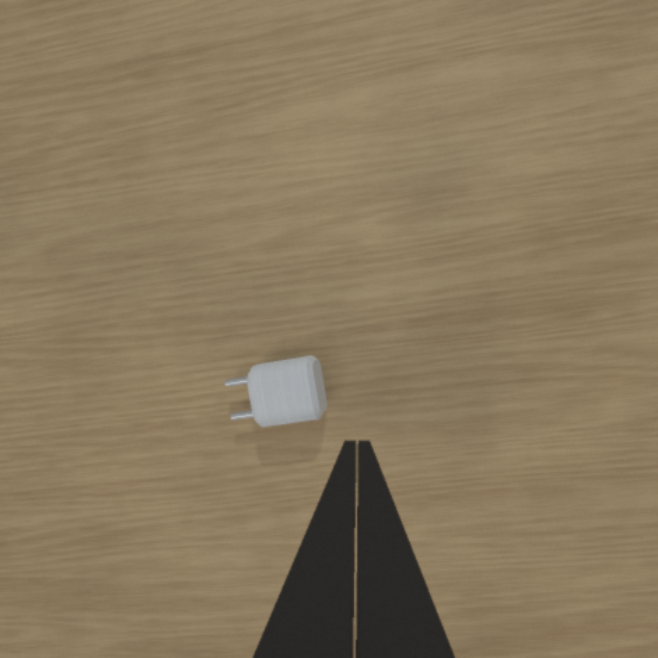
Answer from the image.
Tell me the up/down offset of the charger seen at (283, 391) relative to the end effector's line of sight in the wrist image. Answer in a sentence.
Nudge it 0.3 in up.
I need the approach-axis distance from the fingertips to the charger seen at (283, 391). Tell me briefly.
Close to 1.6 in.
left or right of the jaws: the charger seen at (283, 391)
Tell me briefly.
left
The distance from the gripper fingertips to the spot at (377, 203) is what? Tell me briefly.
About 5.2 in straight-line.
